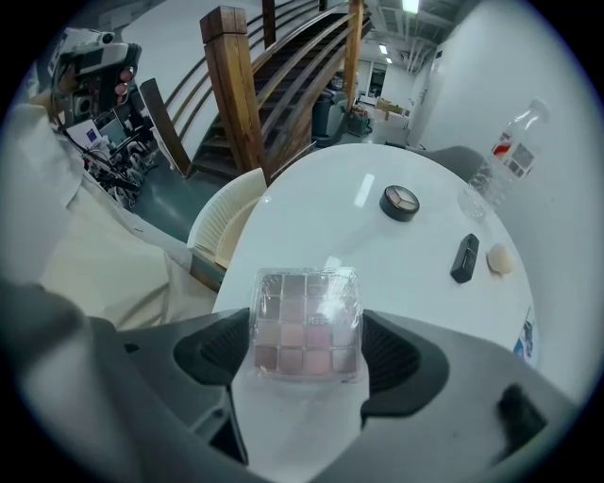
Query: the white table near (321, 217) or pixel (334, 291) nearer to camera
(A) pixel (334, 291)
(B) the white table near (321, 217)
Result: (A) pixel (334, 291)
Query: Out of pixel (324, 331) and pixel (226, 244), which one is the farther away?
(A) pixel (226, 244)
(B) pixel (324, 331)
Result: (A) pixel (226, 244)
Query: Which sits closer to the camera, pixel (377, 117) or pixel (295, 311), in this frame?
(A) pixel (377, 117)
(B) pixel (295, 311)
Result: (B) pixel (295, 311)
